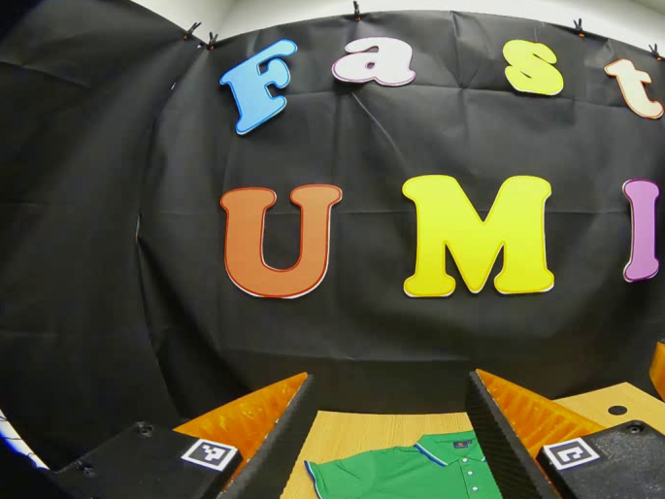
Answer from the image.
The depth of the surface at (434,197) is 64.3 cm.
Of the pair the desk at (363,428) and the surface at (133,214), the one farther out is the surface at (133,214).
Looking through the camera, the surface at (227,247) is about 74.4 cm away.
